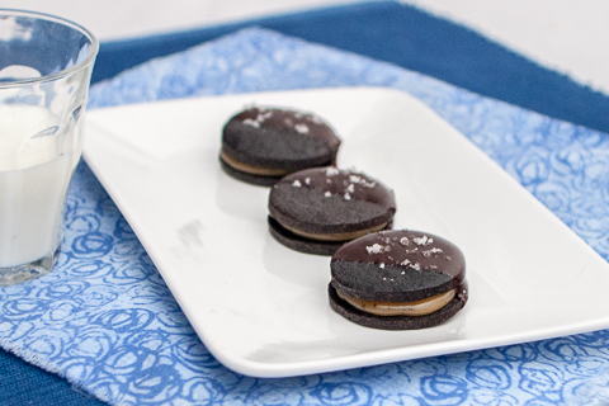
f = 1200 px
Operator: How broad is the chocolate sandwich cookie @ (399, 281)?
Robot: 49 millimeters.
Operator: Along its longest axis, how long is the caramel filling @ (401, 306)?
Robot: 41 millimeters.
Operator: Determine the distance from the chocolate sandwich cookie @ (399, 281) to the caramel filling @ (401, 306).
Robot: 9 millimeters.
